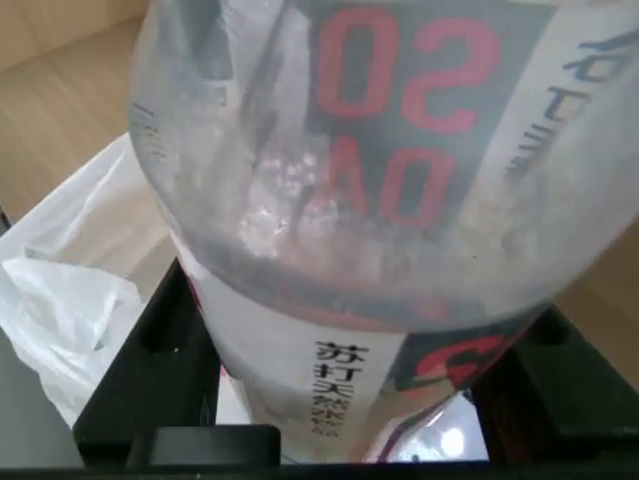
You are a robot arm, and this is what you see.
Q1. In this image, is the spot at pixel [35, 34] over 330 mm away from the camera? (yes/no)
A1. yes

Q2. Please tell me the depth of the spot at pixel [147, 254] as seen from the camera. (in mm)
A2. 373 mm

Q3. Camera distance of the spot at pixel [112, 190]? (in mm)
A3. 326 mm

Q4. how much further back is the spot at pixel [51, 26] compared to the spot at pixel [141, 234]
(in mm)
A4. 203 mm

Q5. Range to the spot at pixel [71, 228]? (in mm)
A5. 309 mm

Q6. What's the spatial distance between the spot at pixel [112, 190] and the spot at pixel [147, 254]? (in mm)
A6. 69 mm

